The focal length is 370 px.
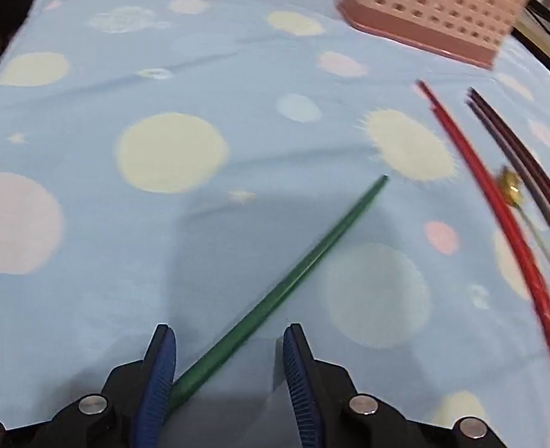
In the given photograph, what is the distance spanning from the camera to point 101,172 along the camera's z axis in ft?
0.502

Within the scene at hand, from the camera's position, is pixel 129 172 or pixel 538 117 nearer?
pixel 129 172

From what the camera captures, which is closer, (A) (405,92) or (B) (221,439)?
(B) (221,439)

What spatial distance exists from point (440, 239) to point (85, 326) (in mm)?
163

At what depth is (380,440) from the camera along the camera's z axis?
0.219ft

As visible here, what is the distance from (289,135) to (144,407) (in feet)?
0.497

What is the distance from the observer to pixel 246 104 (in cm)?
19.9

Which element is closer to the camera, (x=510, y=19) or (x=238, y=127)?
(x=238, y=127)

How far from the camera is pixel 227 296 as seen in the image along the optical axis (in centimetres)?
13.5

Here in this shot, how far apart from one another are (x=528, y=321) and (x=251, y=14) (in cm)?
28.8

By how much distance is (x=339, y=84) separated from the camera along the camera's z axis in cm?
23.2

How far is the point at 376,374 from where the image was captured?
0.130m

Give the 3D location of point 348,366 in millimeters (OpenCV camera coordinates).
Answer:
(28, 52, 130)

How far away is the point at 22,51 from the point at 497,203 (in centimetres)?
32.8

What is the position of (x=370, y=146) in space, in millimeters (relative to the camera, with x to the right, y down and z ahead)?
(54, -43, 201)

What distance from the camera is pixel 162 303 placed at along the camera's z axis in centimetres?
12.7

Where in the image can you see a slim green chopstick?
[289,280]

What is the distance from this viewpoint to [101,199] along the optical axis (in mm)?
145
